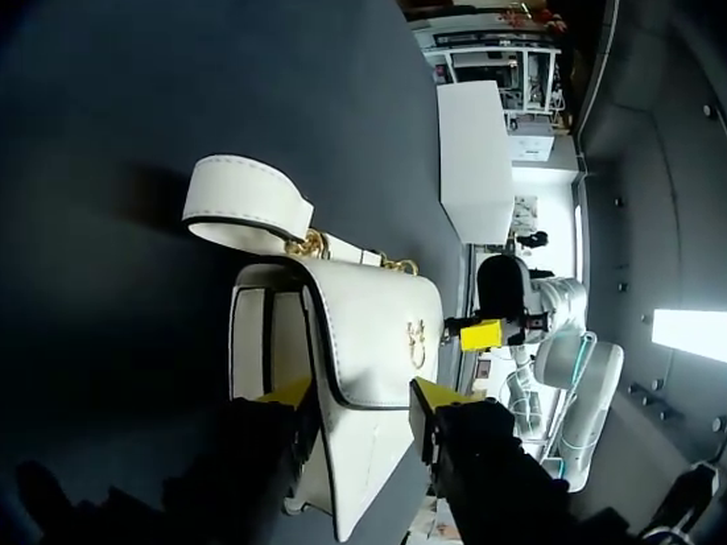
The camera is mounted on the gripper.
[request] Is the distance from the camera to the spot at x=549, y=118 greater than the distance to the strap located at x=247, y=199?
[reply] yep
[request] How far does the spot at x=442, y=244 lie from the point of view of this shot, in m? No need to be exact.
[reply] That's 0.56 m.
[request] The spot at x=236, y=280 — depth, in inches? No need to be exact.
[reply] It's about 5 in away.
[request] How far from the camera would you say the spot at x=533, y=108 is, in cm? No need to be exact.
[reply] That's 291 cm.
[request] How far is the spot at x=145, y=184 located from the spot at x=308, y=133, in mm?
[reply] I get 114 mm.
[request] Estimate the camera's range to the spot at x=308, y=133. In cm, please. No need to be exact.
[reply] Close to 17 cm.
